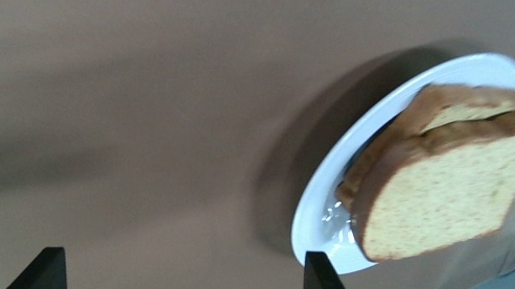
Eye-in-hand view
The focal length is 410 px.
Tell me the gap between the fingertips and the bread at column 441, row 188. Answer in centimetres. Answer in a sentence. Distance from the claw tips to the bread at column 441, row 188 is estimated at 20.1 centimeters.
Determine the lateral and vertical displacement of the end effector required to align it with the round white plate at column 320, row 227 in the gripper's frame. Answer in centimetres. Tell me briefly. Go 9.4 centimeters to the right and 3.4 centimeters down.
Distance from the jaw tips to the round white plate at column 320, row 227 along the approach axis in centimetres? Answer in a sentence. Only counting the approach direction, the round white plate at column 320, row 227 is forward of the fingertip plane by 14.7 centimeters.
